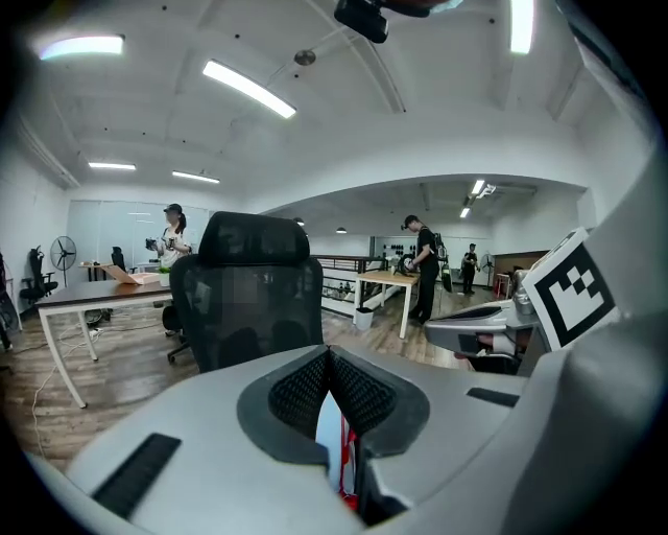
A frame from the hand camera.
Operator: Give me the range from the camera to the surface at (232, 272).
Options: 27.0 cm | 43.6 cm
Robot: 43.6 cm
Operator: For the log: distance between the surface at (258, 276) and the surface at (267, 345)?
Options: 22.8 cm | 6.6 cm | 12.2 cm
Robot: 22.8 cm
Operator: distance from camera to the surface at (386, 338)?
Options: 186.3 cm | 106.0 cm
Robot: 186.3 cm
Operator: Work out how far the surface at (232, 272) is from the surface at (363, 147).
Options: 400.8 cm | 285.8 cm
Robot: 285.8 cm
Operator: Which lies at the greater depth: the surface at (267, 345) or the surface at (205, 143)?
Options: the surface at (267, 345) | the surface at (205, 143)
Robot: the surface at (205, 143)
